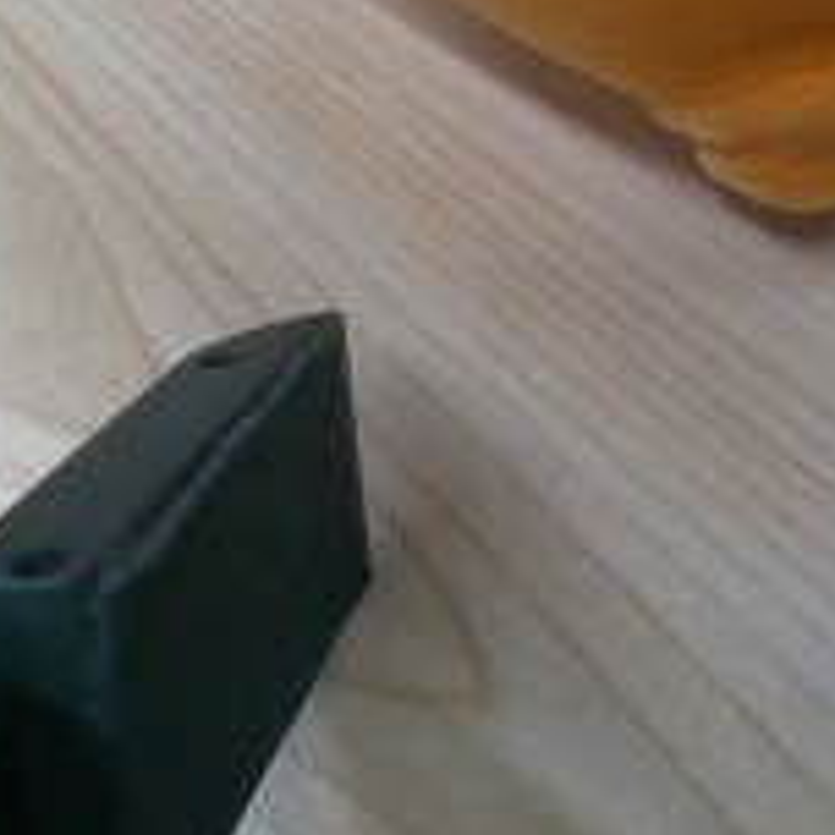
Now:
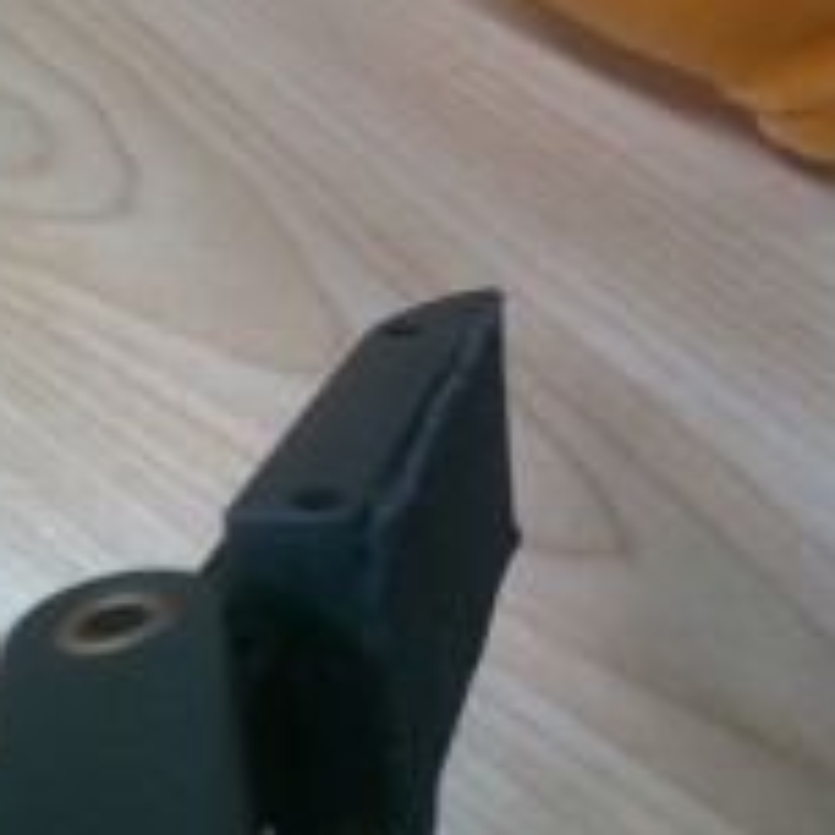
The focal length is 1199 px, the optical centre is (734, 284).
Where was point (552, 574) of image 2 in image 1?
[384, 726]
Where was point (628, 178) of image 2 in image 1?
[538, 216]
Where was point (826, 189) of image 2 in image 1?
[781, 244]
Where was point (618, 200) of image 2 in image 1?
[522, 242]
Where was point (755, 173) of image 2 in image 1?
[694, 218]
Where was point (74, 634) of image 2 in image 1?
on the gripper
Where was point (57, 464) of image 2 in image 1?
out of view
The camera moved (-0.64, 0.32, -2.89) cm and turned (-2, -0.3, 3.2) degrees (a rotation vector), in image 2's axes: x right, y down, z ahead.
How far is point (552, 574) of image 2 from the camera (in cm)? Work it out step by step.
Same point in image 1: (384, 726)
Lens distortion: small
Corrected for the turn = (384, 726) rotated by (2, 0.3, -3.2) degrees = (419, 697)
Parallax in x = 419 - 552 = -133 px
Pixels from centre = 419 - 734 = -315 px
Depth = (focal length * move right - pixels from centre * move ahead) / parallax = (1199 * (-0.64) - (-315) * (-2.89)) / (-133) = (-767.36 - 910.35) / (-133) = -1677.71 / (-133) = 12.6 cm
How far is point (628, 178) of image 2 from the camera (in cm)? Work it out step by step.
Same point in image 1: (538, 216)
Lens distortion: small
Corrected for the turn = (538, 216) rotated by (2, 0.3, -3.2) degrees = (539, 185)
Parallax in x = 539 - 628 = -89 px
Pixels from centre = 539 - 734 = -195 px
Depth = (focal length * move right - pixels from centre * move ahead) / parallax = (1199 * (-0.64) - (-195) * (-2.89)) / (-89) = (-767.36 - 563.55) / (-89) = -1330.91 / (-89) = 15.0 cm
